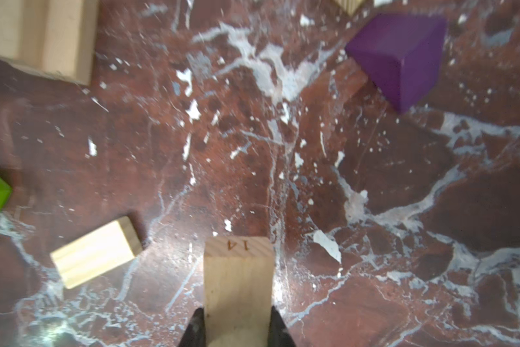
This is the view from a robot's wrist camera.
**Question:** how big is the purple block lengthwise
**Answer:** 55 mm.

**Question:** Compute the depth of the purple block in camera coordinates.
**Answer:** 123 mm.

